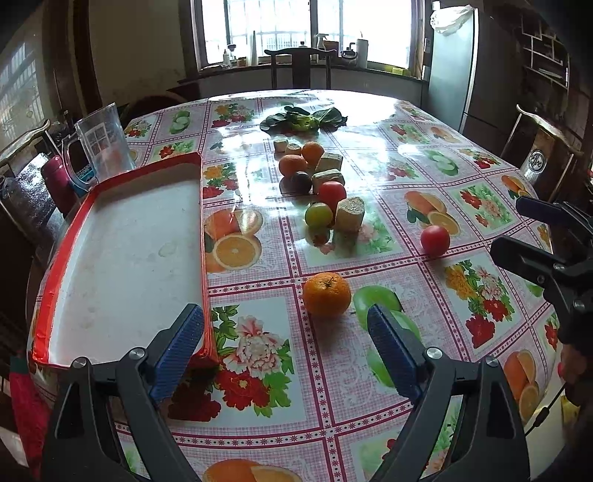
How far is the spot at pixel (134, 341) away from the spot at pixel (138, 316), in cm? 2.5 cm
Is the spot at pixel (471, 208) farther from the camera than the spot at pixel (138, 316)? yes
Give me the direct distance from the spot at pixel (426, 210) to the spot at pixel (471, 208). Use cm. 9.6 cm
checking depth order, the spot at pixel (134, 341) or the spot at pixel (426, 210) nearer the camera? the spot at pixel (134, 341)
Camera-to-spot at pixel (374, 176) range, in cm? 30.3 cm
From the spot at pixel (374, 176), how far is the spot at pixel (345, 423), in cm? 30.1 cm
